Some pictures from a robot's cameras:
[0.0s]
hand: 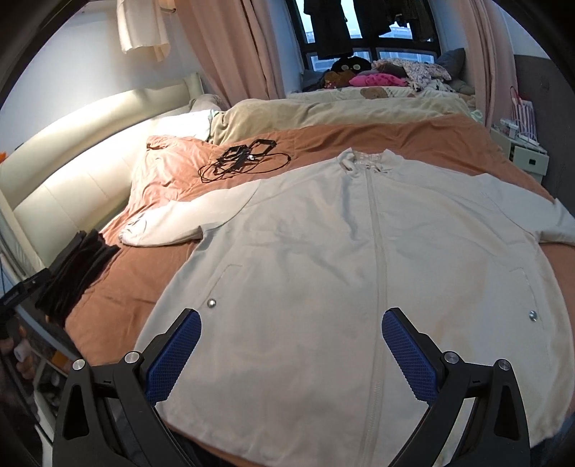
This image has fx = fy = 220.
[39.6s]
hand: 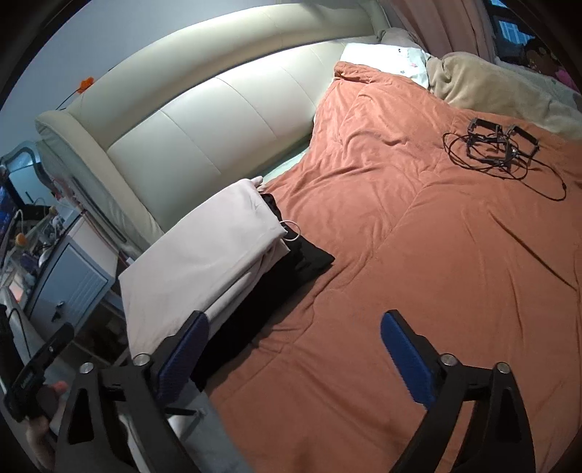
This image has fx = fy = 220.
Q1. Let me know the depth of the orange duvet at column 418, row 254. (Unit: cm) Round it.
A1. 28 cm

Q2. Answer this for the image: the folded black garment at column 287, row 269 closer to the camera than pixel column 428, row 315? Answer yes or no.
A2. no

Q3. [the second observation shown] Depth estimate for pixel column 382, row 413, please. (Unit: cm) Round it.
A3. 17 cm

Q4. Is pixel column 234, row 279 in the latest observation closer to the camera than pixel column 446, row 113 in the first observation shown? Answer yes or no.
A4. yes

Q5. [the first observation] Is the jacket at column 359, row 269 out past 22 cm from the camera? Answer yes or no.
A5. yes

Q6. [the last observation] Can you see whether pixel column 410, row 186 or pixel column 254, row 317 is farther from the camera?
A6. pixel column 410, row 186

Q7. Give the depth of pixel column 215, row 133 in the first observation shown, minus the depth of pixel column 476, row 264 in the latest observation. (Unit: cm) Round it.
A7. 86 cm

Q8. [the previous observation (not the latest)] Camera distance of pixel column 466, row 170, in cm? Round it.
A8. 47 cm

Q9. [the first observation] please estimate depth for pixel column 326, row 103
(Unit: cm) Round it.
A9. 102 cm

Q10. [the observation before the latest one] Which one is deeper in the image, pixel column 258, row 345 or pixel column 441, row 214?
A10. pixel column 441, row 214

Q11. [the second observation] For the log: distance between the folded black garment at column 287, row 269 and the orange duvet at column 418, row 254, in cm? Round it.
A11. 20 cm

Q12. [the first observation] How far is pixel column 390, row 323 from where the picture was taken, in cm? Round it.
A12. 10 cm

